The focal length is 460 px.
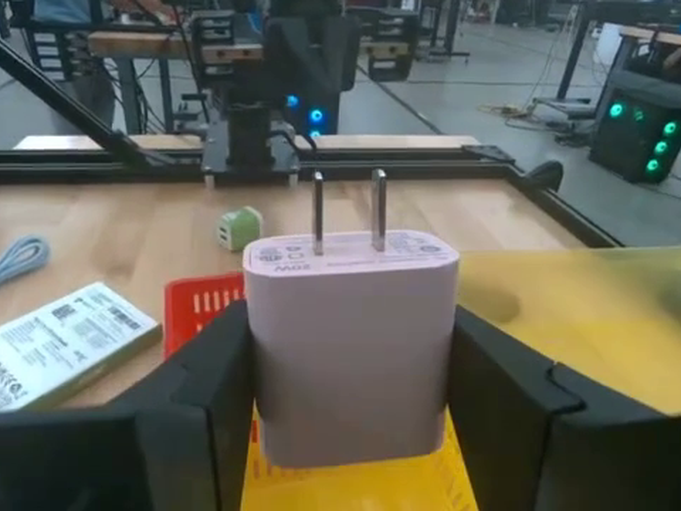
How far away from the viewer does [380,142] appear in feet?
2.465

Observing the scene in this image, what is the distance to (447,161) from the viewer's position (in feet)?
2.267

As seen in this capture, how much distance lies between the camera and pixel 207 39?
35.3cm

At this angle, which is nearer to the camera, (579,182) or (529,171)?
(529,171)

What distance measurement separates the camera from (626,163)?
3198mm

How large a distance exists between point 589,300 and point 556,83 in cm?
462.7

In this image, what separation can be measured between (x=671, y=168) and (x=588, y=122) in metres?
0.692

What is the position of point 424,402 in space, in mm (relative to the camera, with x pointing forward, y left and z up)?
(94, -17, -29)

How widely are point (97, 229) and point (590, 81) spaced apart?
470.6 cm

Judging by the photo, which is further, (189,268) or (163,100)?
(163,100)

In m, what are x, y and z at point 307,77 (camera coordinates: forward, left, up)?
(0.351, 0.026, 0.135)

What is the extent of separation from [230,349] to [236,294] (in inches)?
10.39

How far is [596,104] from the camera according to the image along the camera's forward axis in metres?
3.893

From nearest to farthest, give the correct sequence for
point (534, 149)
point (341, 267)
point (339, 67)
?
point (341, 267) → point (339, 67) → point (534, 149)

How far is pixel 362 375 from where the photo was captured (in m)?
0.090

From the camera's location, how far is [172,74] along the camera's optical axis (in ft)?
10.211

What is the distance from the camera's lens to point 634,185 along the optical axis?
3145 millimetres

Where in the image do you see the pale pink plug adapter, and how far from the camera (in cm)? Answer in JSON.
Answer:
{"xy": [349, 348], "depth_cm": 8.8}
